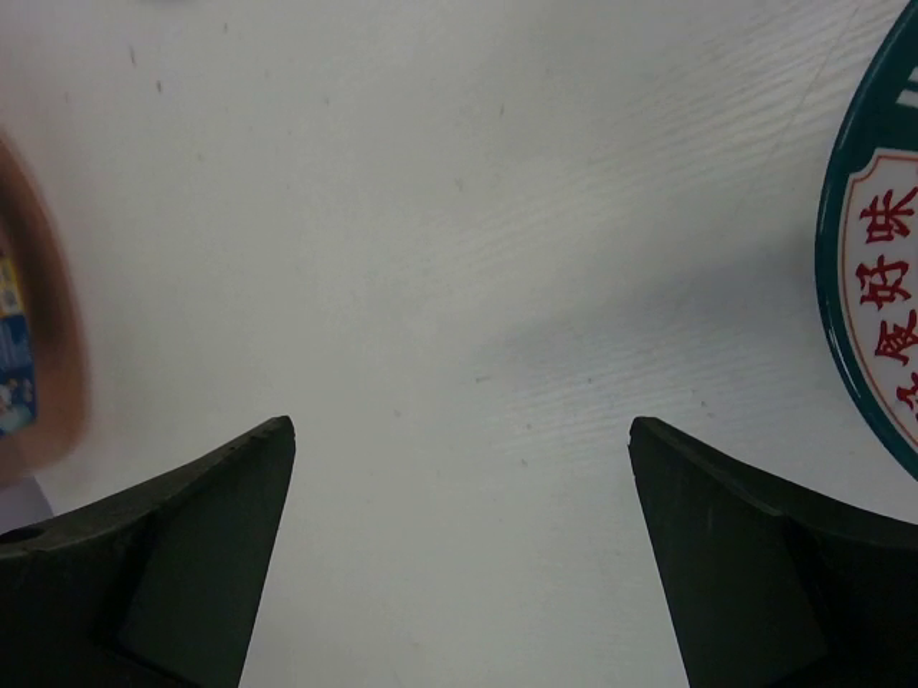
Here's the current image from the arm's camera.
viewer distance to the teal-rimmed plate seen at (875, 301) ... 156 mm
end effector lateral offset to the teal-rimmed plate seen at (875, 301) ... 117 mm to the right
